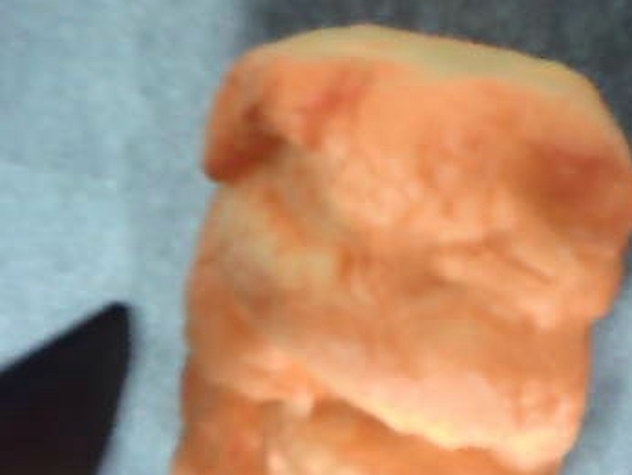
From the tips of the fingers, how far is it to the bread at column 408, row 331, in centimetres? That's about 3.7 cm.
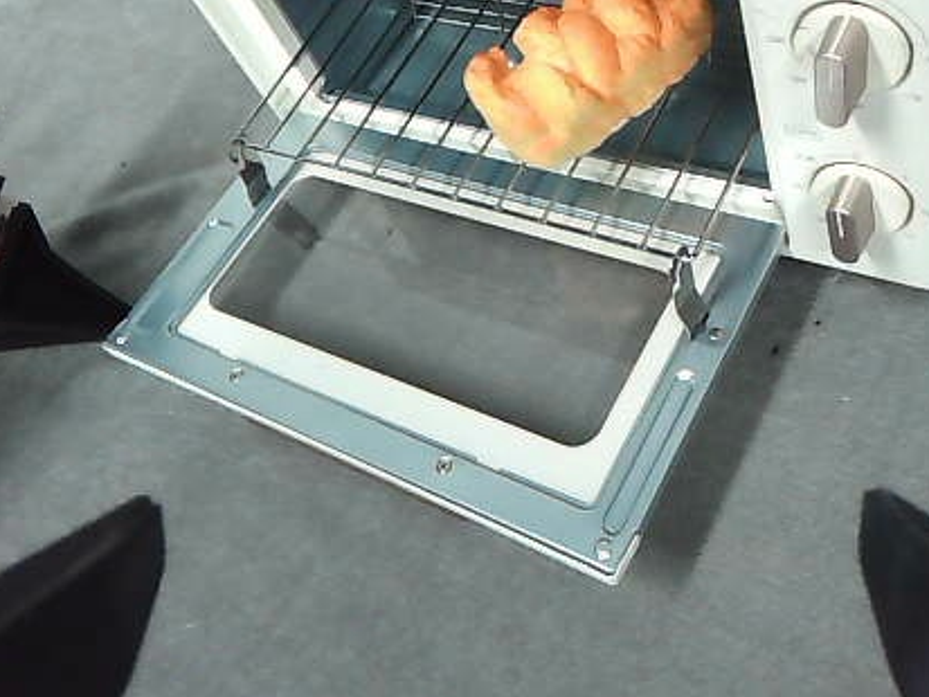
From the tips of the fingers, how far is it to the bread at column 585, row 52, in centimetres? That's about 30.0 cm.
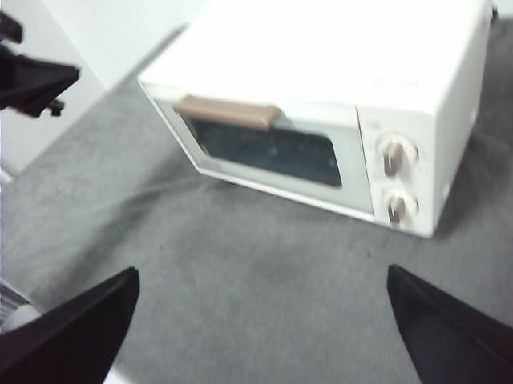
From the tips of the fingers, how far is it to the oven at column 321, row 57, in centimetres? That's about 29.8 cm.
